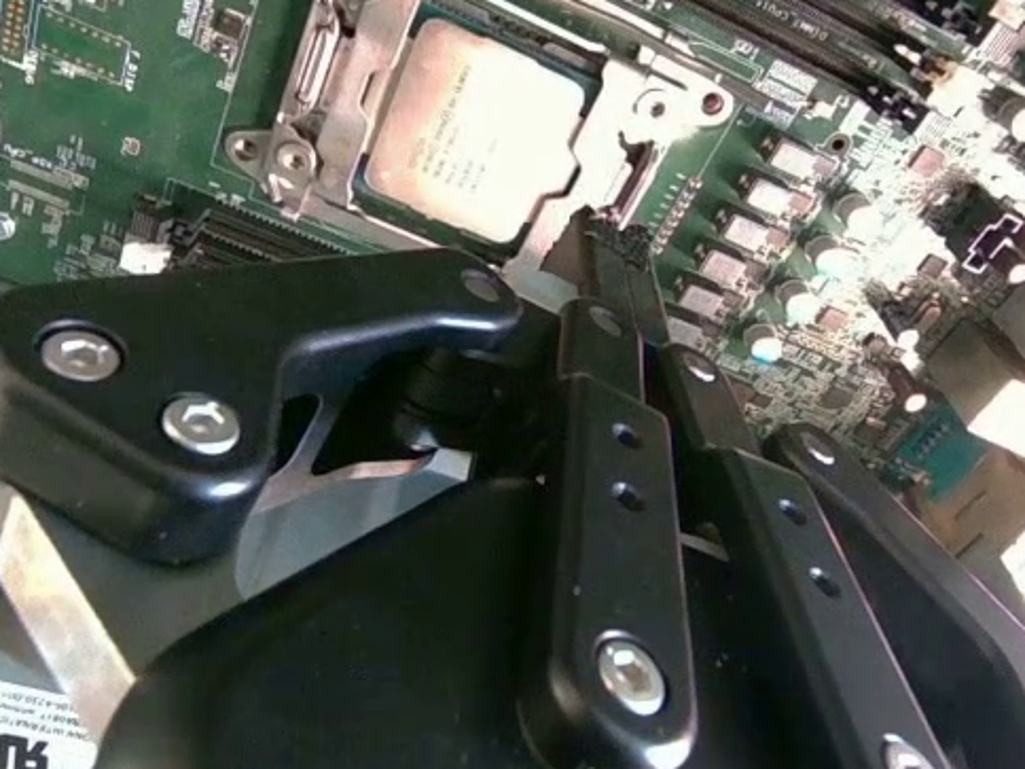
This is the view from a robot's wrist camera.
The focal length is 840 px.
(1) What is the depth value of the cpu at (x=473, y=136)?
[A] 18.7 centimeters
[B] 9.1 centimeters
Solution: A
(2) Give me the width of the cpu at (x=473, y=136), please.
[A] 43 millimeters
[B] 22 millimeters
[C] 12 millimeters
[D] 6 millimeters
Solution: A
